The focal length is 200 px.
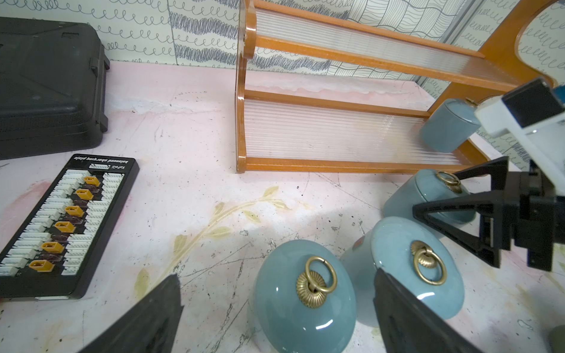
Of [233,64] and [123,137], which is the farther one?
[233,64]

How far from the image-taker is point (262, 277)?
0.485 ft

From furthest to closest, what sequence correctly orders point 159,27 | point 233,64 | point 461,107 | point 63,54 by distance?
point 233,64 → point 159,27 → point 461,107 → point 63,54

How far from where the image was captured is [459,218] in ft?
0.74

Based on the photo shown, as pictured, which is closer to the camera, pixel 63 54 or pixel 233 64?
pixel 63 54

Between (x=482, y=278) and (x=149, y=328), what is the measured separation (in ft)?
1.29

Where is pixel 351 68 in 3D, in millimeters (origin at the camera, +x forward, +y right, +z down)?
(612, 210, -309)

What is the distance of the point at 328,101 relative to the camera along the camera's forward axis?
0.44 m

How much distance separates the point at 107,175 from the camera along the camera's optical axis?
229 millimetres

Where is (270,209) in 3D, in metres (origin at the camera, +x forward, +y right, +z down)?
(0.272, -0.017, 0.041)

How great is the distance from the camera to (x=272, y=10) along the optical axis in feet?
0.89

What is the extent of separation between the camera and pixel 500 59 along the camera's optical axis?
377 millimetres

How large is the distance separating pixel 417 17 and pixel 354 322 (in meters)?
0.74

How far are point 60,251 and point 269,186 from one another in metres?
0.22

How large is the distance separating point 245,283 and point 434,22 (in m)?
0.81

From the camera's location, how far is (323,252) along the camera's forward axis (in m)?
0.16

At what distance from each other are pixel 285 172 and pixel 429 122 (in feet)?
1.08

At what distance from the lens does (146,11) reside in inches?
14.77

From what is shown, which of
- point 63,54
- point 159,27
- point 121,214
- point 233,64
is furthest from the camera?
point 233,64

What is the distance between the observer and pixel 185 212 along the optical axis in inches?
9.56

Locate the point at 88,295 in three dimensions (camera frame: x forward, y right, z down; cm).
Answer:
(17.8, -17.3, 10.0)

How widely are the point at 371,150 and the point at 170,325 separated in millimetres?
396
